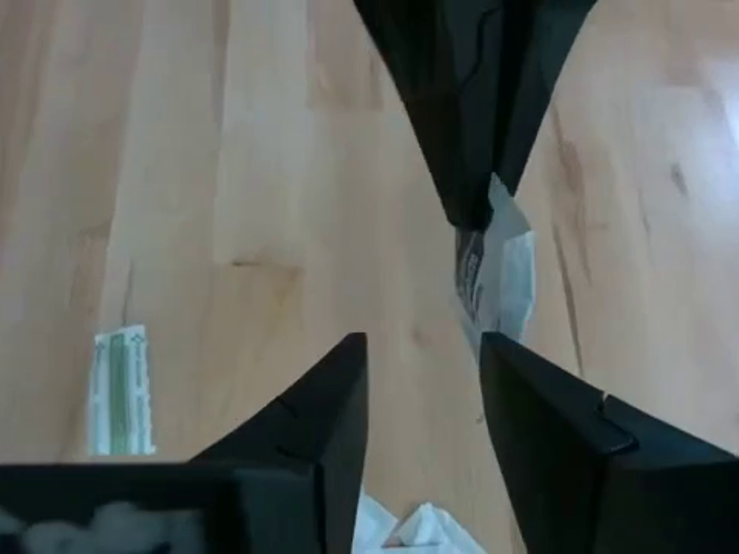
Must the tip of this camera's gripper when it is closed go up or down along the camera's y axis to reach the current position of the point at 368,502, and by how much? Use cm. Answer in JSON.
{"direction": "down", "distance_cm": 7.5}

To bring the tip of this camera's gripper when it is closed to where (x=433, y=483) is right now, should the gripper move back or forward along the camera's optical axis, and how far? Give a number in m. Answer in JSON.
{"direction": "forward", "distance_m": 0.104}

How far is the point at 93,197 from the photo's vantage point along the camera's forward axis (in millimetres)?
241

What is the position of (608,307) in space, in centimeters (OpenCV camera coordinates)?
(12.2, 1.5, 25.0)

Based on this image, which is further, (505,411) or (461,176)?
(461,176)

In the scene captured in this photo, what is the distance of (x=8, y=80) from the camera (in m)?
0.258

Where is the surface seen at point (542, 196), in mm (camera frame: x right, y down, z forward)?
(94, -44, 269)

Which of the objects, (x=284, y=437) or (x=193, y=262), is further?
(x=193, y=262)

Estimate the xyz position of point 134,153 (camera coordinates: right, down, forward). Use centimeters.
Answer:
(-11.6, -6.1, 25.2)

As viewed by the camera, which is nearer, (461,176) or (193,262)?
(461,176)

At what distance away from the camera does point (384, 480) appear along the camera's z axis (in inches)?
8.31

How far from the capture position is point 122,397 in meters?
0.211

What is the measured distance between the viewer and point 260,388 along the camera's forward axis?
219 millimetres

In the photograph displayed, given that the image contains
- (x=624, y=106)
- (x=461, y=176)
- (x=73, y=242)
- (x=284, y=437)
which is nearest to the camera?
(x=284, y=437)

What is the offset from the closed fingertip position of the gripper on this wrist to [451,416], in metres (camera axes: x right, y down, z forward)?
(0.022, 0.044, 0.114)

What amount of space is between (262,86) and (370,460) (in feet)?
0.655

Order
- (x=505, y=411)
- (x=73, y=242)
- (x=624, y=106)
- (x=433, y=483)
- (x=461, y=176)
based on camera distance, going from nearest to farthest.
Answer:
(x=505, y=411) → (x=461, y=176) → (x=433, y=483) → (x=73, y=242) → (x=624, y=106)

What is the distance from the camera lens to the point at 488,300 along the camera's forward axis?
0.400ft

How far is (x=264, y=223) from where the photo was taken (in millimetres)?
246

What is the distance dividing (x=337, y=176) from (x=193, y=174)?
0.235 feet

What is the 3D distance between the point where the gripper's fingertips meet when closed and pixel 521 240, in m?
0.034

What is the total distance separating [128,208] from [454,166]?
18.0 centimetres

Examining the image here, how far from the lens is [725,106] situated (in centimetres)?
30.7

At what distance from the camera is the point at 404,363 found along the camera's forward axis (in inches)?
9.03

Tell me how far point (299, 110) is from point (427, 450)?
0.606 ft

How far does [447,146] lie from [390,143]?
153mm

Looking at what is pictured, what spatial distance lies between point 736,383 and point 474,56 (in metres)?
0.232
